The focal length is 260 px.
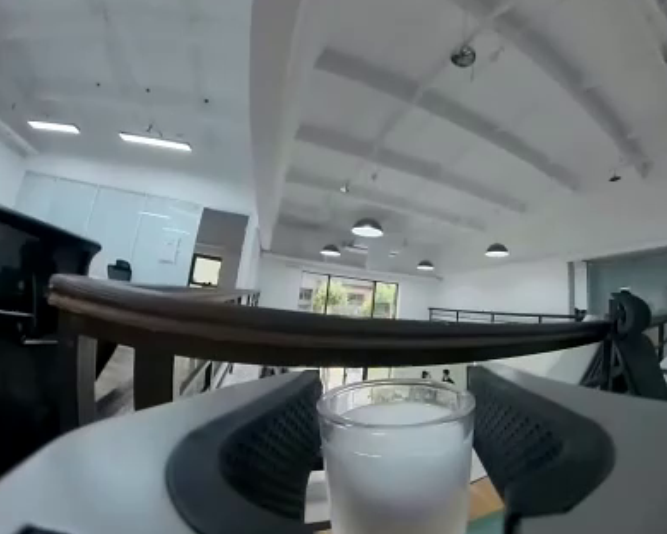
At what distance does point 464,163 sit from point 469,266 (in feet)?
12.916

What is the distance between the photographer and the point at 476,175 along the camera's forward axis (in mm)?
4732

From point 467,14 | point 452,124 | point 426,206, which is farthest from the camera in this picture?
point 426,206

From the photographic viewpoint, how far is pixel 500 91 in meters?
2.516

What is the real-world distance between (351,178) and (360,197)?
670 mm

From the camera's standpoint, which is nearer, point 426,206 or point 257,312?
point 257,312

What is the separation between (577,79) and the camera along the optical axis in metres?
1.760

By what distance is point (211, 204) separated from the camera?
200.48 inches

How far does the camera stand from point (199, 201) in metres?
5.018

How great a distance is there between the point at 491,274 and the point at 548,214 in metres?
2.404

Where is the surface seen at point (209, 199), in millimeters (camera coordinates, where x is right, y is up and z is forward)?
(-2535, 1315, 5080)

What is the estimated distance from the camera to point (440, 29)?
1.958 meters

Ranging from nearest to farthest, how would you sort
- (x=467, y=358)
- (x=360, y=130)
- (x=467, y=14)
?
(x=467, y=358) → (x=467, y=14) → (x=360, y=130)

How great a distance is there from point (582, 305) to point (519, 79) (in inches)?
232.89

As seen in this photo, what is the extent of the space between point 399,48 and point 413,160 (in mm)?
2515

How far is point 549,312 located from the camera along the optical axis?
479.1cm

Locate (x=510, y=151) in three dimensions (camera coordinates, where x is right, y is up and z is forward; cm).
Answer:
(291.3, 196.5, 342.1)

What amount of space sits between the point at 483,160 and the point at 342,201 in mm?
3616

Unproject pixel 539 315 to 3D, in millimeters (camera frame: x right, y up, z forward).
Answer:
(4950, -1309, 5014)

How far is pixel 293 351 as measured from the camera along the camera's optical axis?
0.406 meters

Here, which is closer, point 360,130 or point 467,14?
point 467,14

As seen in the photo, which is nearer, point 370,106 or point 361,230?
point 370,106

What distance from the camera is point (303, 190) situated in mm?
6325
